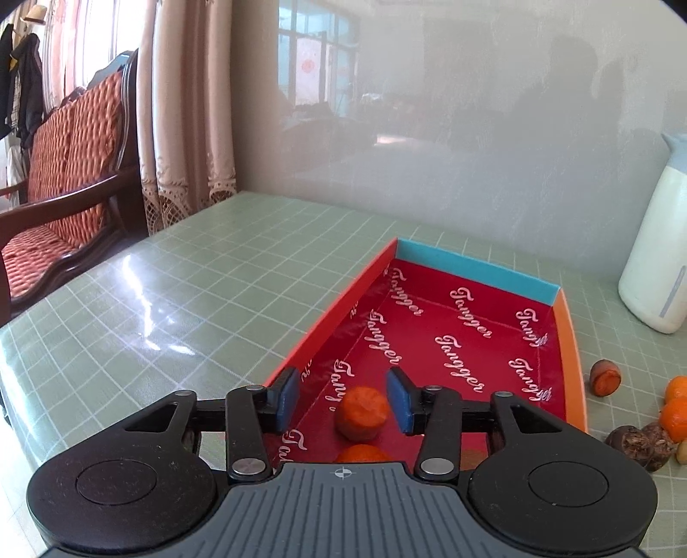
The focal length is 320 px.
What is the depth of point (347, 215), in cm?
49.2
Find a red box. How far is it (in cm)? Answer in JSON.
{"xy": [464, 309], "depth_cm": 29.7}
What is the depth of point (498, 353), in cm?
25.3
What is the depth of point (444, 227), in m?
0.501
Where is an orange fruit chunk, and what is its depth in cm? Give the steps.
Position in the image: (362, 413)
Opposite edges: (340, 401), (383, 427)
Size in pixels = √((383 − 340)² + (427 − 401)²) = 50 px
Physical size ≈ 2.9 cm
Distance = focal length × physical size ÷ size in pixels = 320 × 2.9 ÷ 50 = 18.6 cm
